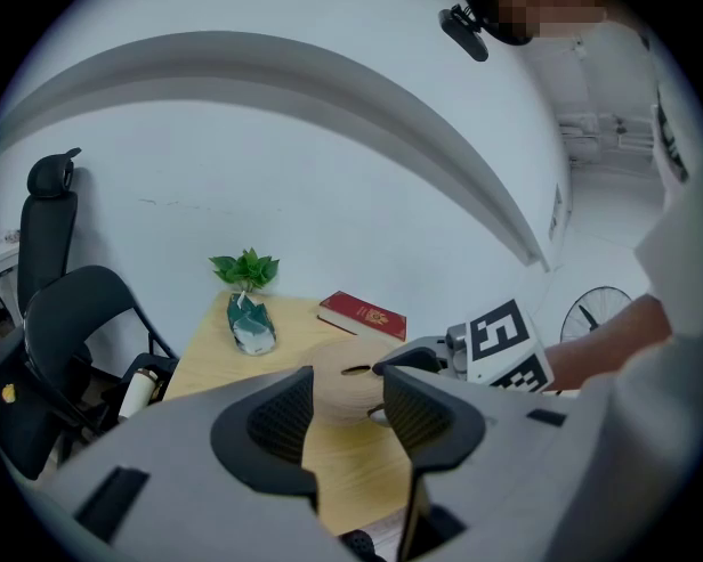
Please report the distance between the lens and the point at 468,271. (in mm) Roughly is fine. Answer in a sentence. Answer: Seen from the camera, the point at 468,271 lies at a depth of 951 mm.
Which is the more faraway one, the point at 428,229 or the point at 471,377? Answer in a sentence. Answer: Of the point at 428,229 and the point at 471,377, the camera is farther from the point at 428,229.
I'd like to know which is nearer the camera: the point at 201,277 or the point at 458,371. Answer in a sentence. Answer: Between the point at 201,277 and the point at 458,371, the one more in the foreground is the point at 458,371.
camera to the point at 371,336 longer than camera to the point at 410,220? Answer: no
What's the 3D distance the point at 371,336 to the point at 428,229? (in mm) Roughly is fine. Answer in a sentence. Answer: The distance separating the point at 371,336 and the point at 428,229 is roughly 552 mm.
